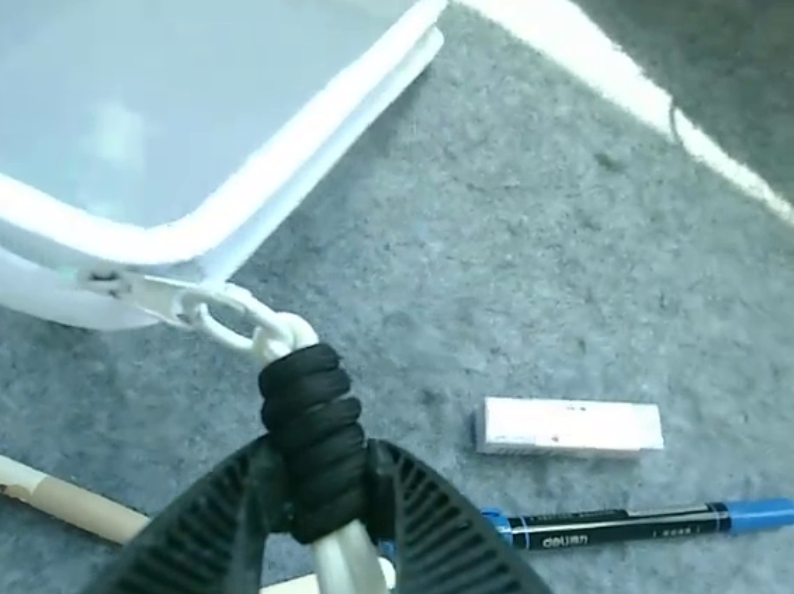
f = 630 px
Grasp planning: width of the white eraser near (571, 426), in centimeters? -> 1.8 cm
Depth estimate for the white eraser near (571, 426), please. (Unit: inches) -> 8.3 in
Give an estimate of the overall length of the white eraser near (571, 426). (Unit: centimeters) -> 6.1 cm
